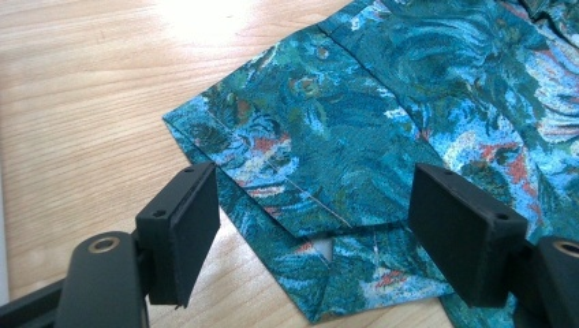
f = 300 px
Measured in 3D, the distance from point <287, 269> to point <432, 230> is 64 millimetres.
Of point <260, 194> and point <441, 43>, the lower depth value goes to point <260, 194>.
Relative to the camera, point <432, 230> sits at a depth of 87 millimetres.
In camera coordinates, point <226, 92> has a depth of 169 millimetres.
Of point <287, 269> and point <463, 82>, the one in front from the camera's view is point <287, 269>.
